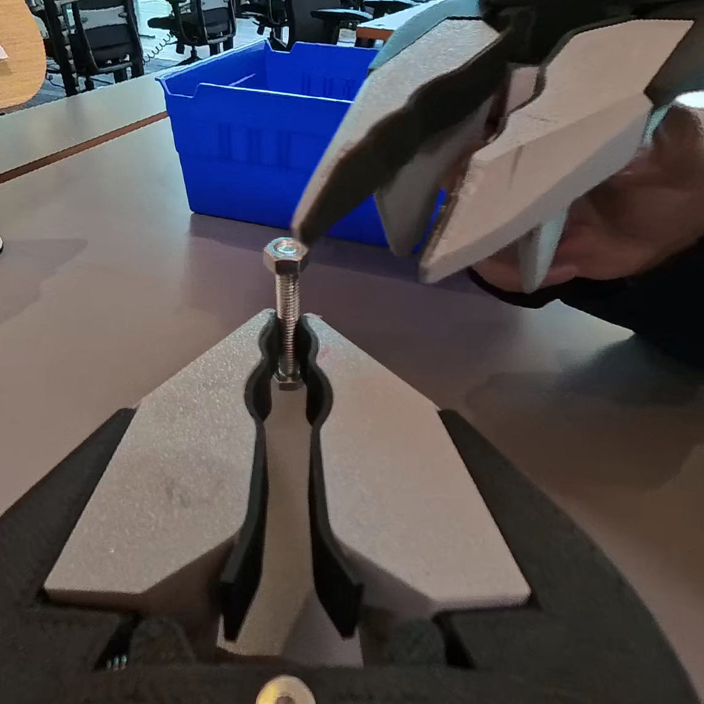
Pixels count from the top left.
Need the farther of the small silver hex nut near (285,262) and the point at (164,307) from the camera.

The point at (164,307) is the farther one.

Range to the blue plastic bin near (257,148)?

Roughly 36.0 cm from the viewpoint.

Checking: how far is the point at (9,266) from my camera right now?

Roughly 32.3 cm.

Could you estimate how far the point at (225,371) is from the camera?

Around 10.3 cm.

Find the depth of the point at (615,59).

13.2 cm or so.

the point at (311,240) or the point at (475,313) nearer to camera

The point at (311,240) is closer.

